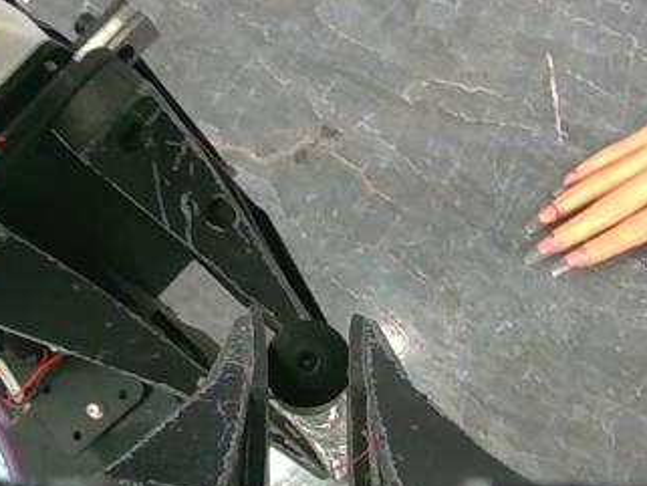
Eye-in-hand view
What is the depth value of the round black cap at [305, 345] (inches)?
5in

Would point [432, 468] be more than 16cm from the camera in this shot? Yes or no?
no

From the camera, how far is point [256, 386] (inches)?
4in

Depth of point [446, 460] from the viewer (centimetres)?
8cm

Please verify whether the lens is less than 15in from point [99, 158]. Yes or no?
yes

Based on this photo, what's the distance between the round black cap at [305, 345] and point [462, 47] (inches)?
18in

